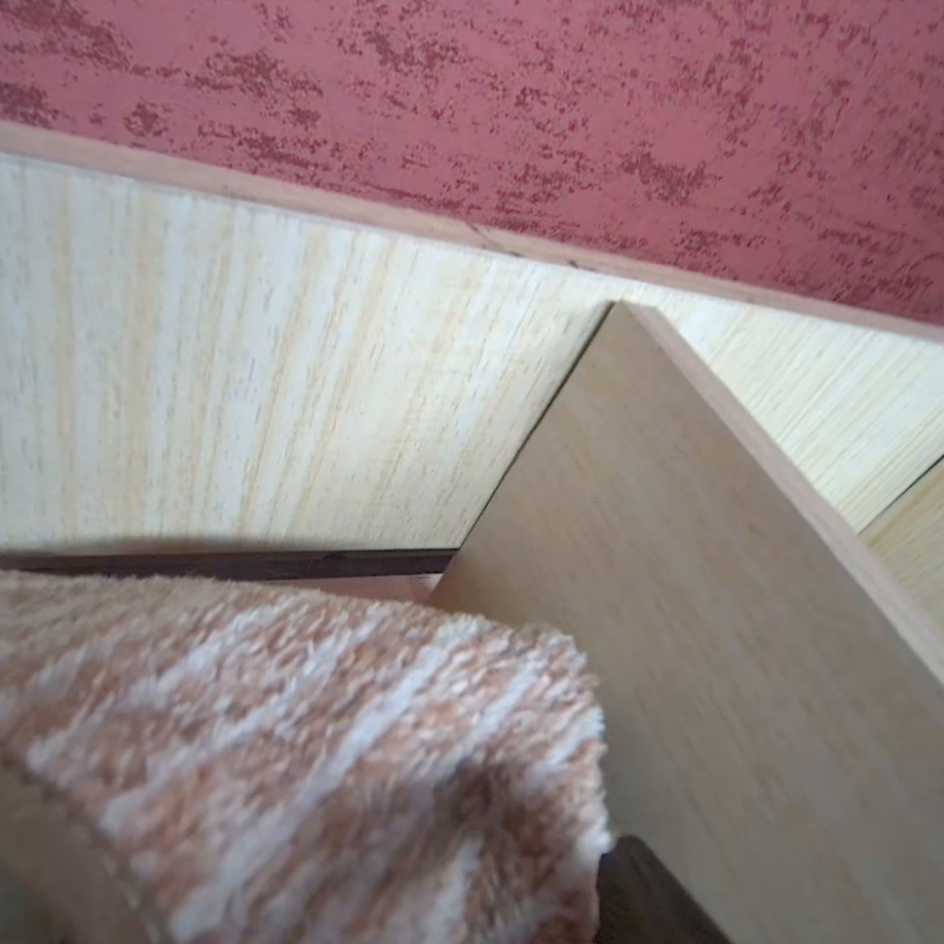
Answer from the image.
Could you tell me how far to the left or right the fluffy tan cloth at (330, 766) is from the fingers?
left 0.8 centimetres
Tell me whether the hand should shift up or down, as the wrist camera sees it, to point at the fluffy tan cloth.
up
